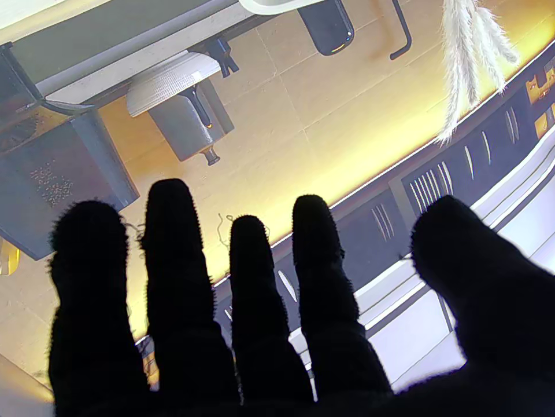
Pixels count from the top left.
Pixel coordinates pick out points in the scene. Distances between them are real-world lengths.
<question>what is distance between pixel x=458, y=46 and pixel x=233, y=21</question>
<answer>approx. 19 in</answer>
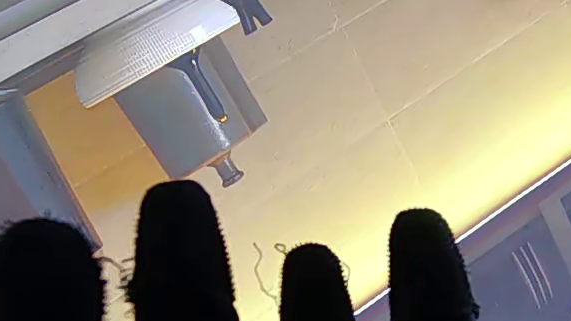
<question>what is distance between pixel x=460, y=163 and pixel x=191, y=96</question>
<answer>approx. 11 in</answer>
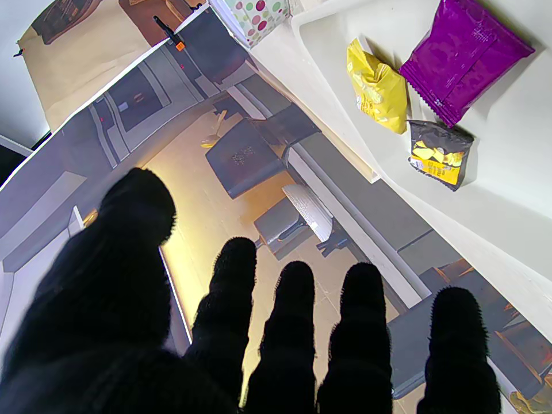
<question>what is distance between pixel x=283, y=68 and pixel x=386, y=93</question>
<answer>approx. 17 in</answer>
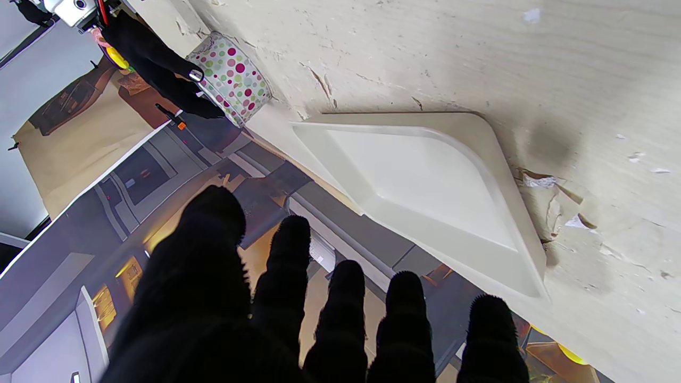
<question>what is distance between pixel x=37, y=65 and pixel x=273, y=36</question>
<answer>approx. 126 in</answer>
